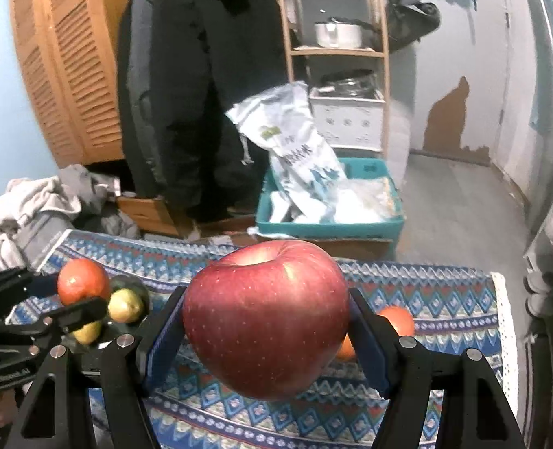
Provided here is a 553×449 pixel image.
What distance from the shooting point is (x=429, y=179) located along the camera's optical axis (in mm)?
1208

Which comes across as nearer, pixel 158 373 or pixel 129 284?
pixel 158 373

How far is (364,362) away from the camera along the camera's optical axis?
0.077 meters

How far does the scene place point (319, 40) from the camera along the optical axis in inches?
24.44

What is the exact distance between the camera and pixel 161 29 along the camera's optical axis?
43.9cm

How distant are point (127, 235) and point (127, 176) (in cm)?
28.8

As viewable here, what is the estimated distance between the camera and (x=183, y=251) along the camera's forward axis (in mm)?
497

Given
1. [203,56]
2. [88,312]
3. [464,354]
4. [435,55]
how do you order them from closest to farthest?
[464,354] < [88,312] < [203,56] < [435,55]

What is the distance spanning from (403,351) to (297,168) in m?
0.540

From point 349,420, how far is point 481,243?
102.3 cm

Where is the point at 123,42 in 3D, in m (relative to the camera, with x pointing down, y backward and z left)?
(-0.545, -0.490, 0.446)

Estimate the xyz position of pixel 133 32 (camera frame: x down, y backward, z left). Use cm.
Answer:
(-54.1, -45.9, 39.2)

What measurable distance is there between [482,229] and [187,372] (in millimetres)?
1270

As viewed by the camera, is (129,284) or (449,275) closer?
(449,275)

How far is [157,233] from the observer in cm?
107.2

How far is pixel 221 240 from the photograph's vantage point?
821 millimetres

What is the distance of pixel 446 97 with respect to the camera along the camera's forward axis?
43.73 inches
